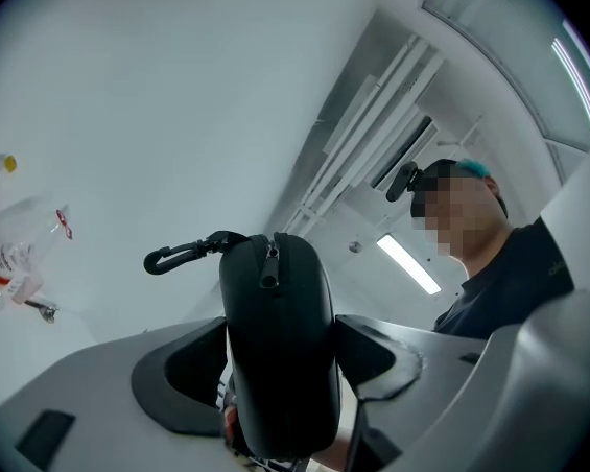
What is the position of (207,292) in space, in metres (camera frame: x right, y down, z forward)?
(-1.226, 0.803, 1.939)

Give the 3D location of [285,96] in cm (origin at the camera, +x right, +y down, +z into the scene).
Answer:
(-3.7, -76.4, 70.2)

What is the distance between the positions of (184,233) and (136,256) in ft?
0.95

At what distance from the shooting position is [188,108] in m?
0.35

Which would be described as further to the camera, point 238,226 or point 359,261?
point 359,261

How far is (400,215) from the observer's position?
212.1 centimetres

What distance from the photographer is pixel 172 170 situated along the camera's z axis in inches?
17.96

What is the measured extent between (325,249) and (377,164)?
1.97m

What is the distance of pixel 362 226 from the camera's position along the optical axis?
2496mm

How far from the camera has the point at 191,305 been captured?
5.342 feet

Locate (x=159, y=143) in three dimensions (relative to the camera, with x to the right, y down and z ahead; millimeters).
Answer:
(-405, -288, 341)

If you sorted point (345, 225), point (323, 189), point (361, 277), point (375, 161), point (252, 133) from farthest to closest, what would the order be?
point (361, 277)
point (345, 225)
point (323, 189)
point (375, 161)
point (252, 133)

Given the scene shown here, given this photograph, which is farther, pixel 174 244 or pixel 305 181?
pixel 305 181

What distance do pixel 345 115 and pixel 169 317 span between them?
2683 millimetres

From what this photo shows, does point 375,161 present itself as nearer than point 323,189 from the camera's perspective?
Yes

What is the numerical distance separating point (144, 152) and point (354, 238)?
2.84m

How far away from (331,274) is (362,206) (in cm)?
155.5

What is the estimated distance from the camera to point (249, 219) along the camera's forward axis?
5.219ft

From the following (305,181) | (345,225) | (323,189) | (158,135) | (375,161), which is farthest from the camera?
(345,225)

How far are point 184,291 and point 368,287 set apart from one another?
3.31m

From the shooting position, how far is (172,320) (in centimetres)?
132.9

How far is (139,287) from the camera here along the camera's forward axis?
0.60m

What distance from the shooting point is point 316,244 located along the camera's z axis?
10.466 feet
